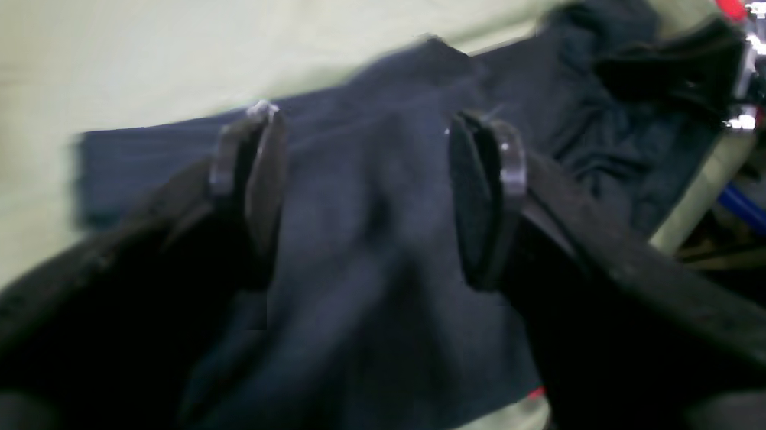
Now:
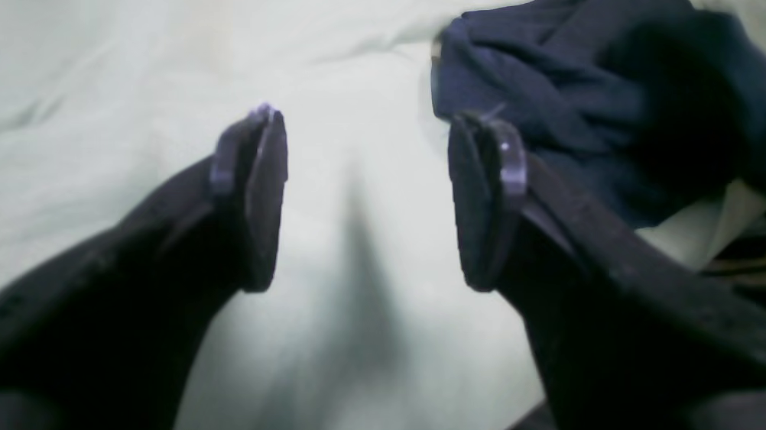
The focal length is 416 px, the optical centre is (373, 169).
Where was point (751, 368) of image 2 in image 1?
on the gripper
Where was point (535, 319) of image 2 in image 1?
on the gripper
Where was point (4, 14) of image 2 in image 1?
out of view
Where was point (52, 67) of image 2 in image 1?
out of view
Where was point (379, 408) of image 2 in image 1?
out of view
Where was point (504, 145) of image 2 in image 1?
on the gripper
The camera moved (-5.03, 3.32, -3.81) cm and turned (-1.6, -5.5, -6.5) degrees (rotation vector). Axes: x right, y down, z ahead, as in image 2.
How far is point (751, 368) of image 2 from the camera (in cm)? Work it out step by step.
Same point in image 1: it moves with the camera, so can't triangulate
Depth by eye ~ 4.5 cm
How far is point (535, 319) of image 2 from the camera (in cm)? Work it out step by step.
Same point in image 1: it moves with the camera, so can't triangulate
Depth by eye ~ 7.9 cm
